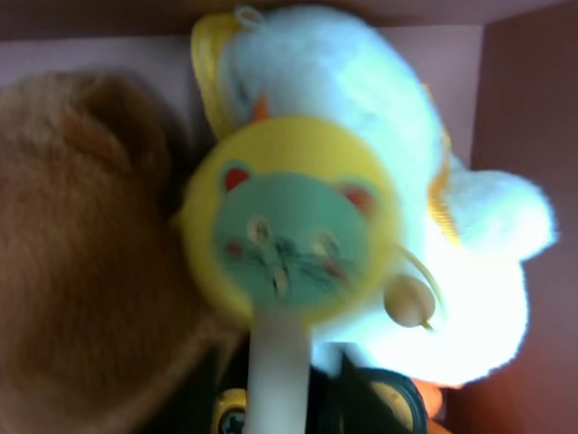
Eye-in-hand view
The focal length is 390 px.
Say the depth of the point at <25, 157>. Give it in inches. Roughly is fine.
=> approximately 3 in
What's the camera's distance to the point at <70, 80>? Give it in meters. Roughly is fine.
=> approximately 0.10 m
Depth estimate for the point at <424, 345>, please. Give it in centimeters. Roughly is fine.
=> approximately 11 cm
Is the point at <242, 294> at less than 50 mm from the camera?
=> nope
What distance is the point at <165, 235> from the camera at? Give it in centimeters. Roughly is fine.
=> approximately 10 cm
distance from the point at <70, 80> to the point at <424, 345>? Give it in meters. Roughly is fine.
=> approximately 0.12 m
